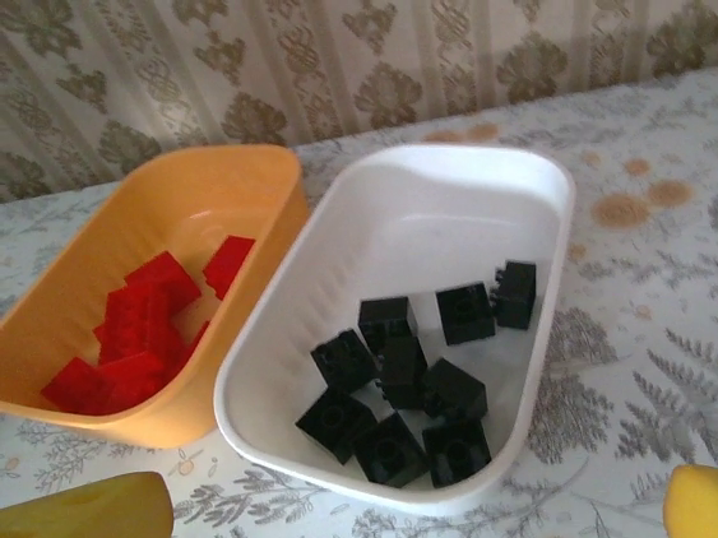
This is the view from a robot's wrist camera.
Q1. Should the end effector go left or right so it's aligned with the red lego @ x=162, y=270?
A. left B. right
A1. A

Q2. How far across, left or right, is the orange tub @ x=197, y=196 from the jaws?
A. 18.9 cm right B. 18.9 cm left
A2. B

Q3. How far does the TCP still need to travel forward to reach the level of the orange tub @ x=197, y=196?
A. 11.6 cm B. 20.8 cm C. 37.2 cm
A3. C

Q4. In the direction the gripper is pointing, how far off is the red lego @ x=162, y=270?
A. 80.5 cm B. 28.1 cm C. 136.2 cm D. 47.6 cm
A4. B

